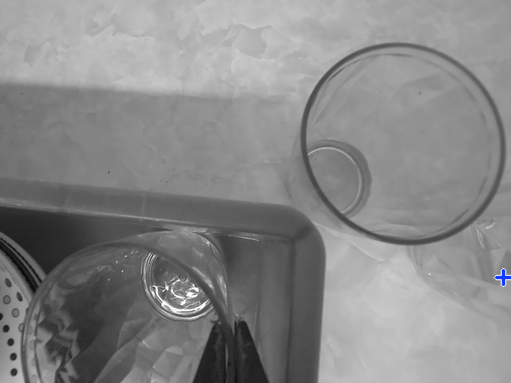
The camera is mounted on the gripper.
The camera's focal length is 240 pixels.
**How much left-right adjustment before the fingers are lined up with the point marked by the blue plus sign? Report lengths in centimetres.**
20.5 cm right

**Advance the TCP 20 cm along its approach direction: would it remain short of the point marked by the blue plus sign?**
nope

